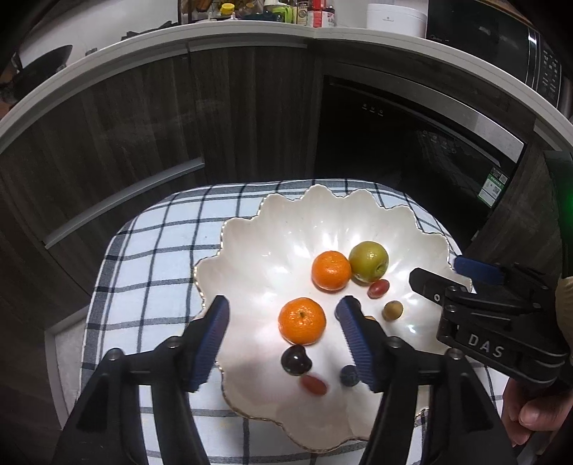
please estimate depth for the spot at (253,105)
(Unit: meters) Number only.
0.539
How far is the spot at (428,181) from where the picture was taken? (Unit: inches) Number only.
17.5
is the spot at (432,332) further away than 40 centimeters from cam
no
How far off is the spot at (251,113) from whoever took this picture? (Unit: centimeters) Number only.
55.4
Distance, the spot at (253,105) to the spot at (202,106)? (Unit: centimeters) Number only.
15.1
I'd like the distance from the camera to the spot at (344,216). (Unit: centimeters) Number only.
27.8
